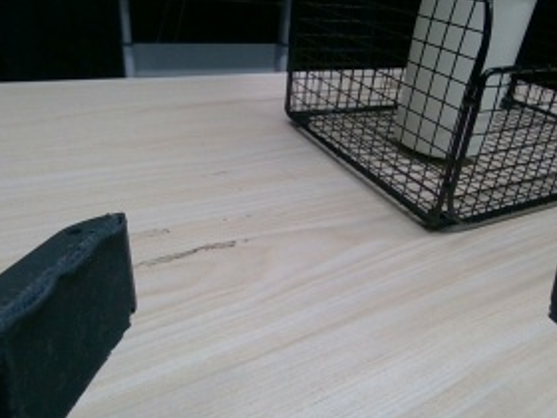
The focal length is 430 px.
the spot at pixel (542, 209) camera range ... 12 inches
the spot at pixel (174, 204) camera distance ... 11 inches
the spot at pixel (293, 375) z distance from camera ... 7 inches
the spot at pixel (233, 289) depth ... 8 inches
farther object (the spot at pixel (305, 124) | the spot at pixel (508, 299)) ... the spot at pixel (305, 124)
